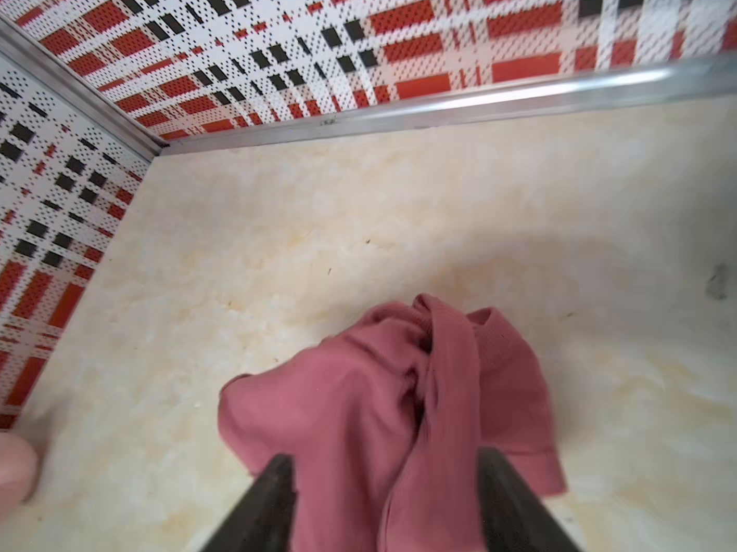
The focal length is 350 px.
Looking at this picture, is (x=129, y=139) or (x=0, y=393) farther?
(x=129, y=139)

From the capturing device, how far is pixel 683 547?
0.177 meters

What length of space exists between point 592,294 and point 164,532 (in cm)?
40.7

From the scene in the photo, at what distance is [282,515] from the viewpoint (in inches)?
3.53

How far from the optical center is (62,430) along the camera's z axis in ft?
1.446

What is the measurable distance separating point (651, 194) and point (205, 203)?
516 mm

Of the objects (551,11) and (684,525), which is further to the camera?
(551,11)

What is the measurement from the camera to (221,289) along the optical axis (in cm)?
42.0

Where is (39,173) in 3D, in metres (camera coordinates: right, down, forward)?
(-0.503, -0.145, 0.557)

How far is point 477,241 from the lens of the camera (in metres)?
0.302

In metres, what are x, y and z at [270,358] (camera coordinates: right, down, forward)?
(-0.095, 0.076, 0.346)

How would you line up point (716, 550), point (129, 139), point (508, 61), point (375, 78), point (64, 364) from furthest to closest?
point (129, 139) > point (64, 364) > point (375, 78) > point (508, 61) > point (716, 550)

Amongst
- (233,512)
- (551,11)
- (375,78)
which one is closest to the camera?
(233,512)

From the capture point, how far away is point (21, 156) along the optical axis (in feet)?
1.763

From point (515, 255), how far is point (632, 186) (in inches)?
3.91

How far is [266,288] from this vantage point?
389 mm

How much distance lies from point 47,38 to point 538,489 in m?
0.734

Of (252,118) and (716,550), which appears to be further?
(252,118)

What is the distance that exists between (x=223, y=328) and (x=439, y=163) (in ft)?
0.937

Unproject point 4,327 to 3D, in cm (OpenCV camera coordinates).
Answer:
(-53.1, 7.1, 53.0)

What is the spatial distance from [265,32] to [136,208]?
0.361 metres

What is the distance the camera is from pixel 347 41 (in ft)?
1.276

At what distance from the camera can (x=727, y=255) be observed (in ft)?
0.723
